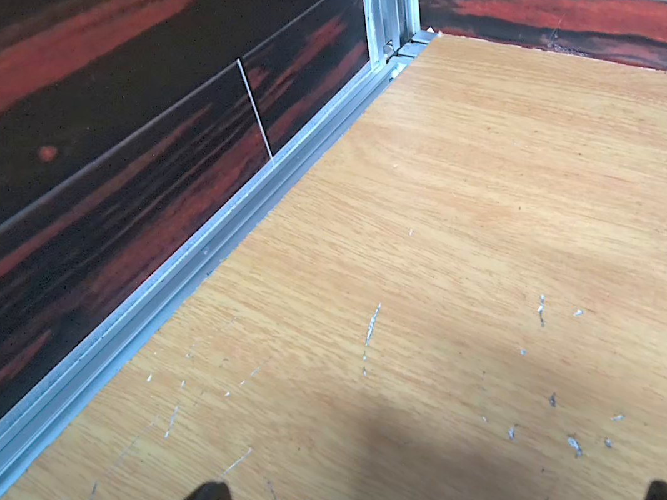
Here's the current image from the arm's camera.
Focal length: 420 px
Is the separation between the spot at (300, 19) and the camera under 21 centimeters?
No
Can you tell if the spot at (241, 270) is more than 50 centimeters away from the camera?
No
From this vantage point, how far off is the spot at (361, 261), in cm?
24.1 centimeters
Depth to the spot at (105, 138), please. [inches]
10.9 inches
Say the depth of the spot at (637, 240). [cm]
20.5 centimeters
